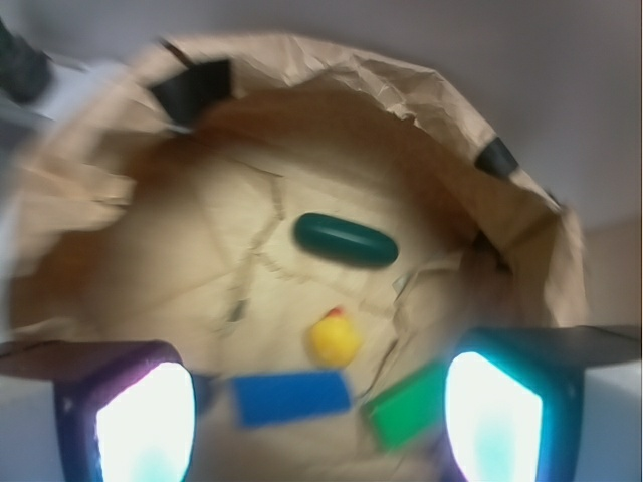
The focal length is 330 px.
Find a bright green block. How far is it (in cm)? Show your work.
Position in the image: (402, 414)
Endpoints: (397, 383), (426, 428)
Apparent size = √((426 − 397)² + (428 − 383)²) = 54 px
Real size ≈ 3.3 cm
Depth = focal length × real size ÷ apparent size = 330 × 3.3 ÷ 54 = 20.2 cm
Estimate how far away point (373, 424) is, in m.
0.20
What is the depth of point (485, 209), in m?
0.19
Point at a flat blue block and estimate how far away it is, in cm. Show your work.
Position in the image: (290, 398)
Endpoints: (237, 403), (348, 388)
Apparent size = √((348 − 237)² + (403 − 388)²) = 112 px
Real size ≈ 6.9 cm
Depth = focal length × real size ÷ apparent size = 330 × 6.9 ÷ 112 = 20.3 cm
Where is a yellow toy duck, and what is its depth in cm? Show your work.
Position in the image: (336, 338)
Endpoints: (314, 359), (354, 324)
Apparent size = √((354 − 314)² + (359 − 324)²) = 53 px
Real size ≈ 3.5 cm
Depth = focal length × real size ÷ apparent size = 330 × 3.5 ÷ 53 = 21.8 cm
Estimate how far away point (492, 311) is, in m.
0.22
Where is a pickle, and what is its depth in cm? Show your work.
Position in the image: (346, 239)
Endpoints: (295, 227), (397, 256)
Apparent size = √((397 − 295)² + (256 − 227)²) = 106 px
Real size ≈ 7.4 cm
Depth = focal length × real size ÷ apparent size = 330 × 7.4 ÷ 106 = 23.0 cm
